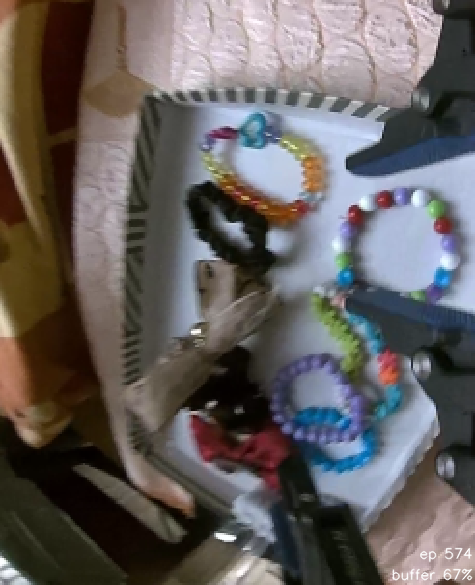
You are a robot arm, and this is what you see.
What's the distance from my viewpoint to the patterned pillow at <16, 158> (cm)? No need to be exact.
23 cm.

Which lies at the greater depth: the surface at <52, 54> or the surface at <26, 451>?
The surface at <26, 451>.

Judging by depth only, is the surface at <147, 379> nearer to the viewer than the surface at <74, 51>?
Yes.

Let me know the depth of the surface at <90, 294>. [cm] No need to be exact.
29 cm.

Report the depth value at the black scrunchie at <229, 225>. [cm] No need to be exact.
22 cm.

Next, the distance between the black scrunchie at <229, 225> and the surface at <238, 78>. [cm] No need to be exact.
10 cm.

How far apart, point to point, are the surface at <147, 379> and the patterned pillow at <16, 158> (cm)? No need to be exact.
21 cm.

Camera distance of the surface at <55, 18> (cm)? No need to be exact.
20 cm.

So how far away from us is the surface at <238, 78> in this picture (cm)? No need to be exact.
19 cm.

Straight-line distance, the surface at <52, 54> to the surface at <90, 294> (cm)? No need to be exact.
22 cm.

